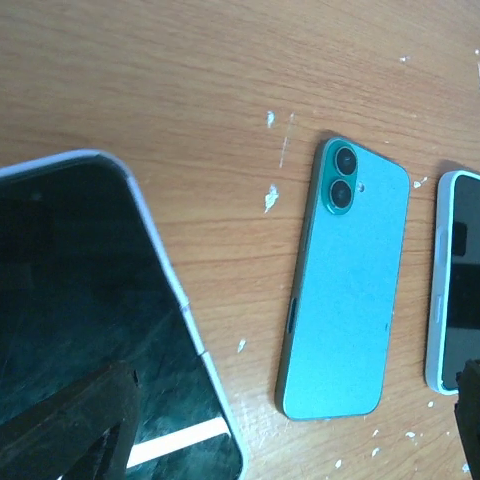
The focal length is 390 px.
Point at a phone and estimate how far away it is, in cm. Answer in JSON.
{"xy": [347, 270], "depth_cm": 21.0}
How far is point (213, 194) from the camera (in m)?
0.17
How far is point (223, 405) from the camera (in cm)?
16.3
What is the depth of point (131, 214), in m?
0.14
